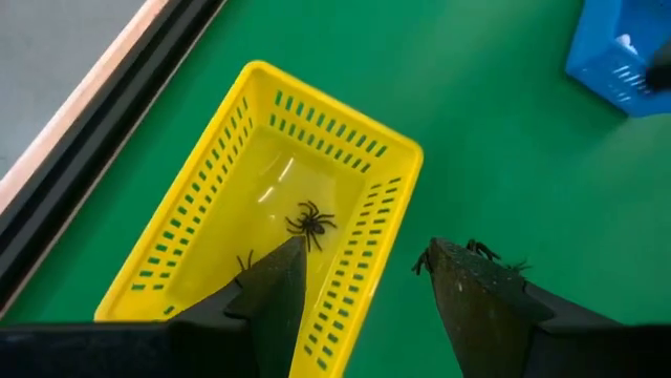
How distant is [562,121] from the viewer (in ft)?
1.008

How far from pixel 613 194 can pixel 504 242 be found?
130 millimetres

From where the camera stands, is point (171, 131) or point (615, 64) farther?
point (615, 64)

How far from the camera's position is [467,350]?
81mm

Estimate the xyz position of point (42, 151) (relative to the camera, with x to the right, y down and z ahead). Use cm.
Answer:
(-17.1, -2.3, 19.4)

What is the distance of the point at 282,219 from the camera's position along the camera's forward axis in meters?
0.224

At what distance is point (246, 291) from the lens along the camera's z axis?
69mm

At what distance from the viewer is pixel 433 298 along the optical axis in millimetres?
243

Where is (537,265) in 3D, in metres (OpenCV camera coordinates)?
(0.159, 0.058, 0.269)

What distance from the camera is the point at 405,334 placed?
0.762ft

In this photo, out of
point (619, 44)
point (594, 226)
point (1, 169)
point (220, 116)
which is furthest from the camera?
point (594, 226)

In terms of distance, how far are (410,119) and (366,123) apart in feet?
0.288

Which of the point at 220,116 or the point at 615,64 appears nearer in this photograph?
the point at 220,116

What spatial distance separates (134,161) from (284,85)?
0.109 metres

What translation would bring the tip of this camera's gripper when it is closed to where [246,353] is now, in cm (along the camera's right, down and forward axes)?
(-2.5, 0.7, -5.4)

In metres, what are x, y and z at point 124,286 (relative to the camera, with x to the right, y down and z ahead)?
(-0.096, 0.042, 0.150)

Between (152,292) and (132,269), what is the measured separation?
0.036 m

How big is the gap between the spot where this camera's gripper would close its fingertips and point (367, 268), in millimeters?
78

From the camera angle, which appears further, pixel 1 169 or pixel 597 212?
pixel 597 212

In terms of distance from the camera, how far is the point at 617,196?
305 millimetres

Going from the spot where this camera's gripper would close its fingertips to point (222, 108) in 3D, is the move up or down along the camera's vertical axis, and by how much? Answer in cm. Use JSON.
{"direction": "up", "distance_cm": 6.2}

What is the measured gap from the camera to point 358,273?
0.190 m

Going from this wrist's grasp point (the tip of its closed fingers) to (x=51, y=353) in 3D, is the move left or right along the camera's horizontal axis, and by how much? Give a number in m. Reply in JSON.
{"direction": "left", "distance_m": 0.040}

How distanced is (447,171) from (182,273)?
7.88 inches

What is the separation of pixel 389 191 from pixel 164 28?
0.182m

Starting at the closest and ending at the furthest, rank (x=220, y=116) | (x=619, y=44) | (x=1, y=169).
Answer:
(x=220, y=116)
(x=1, y=169)
(x=619, y=44)

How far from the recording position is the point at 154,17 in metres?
0.223
